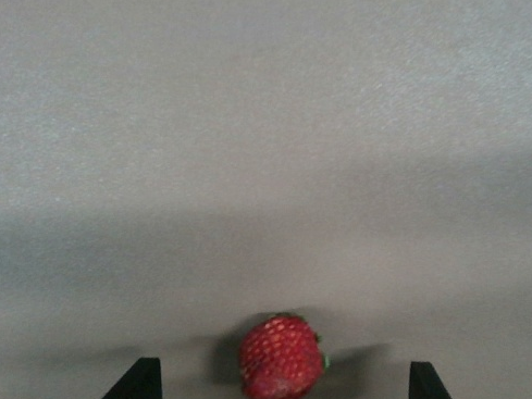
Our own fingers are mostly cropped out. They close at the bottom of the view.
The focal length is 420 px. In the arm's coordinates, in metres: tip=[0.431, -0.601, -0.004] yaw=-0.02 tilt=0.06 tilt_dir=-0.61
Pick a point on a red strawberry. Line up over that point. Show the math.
Red strawberry: at (283, 362)
Where the gripper would land: (285, 381)
Error right in the image ≈ 0.001 m
Error up in the image ≈ 0.021 m
Image right, in the arm's axes = (cos(yaw), sin(yaw)) = (cos(-0.02), sin(-0.02)) = (1.000, -0.020)
Image up, in the arm's axes = (-sin(yaw), cos(yaw)) = (0.020, 1.000)
Move = error right × image right + error up × image up = 0.001 × (1.000, -0.020) + 0.021 × (0.020, 1.000) = (0.001, 0.021) m
Goal = tip + move = (0.431, -0.601) + (0.001, 0.021) = (0.432, -0.580) m
Distance to move = √(0.001² + 0.021²) = 0.021 m
Already lined up (within 0.02 m)? 0.021 ≥ 0.02, so no
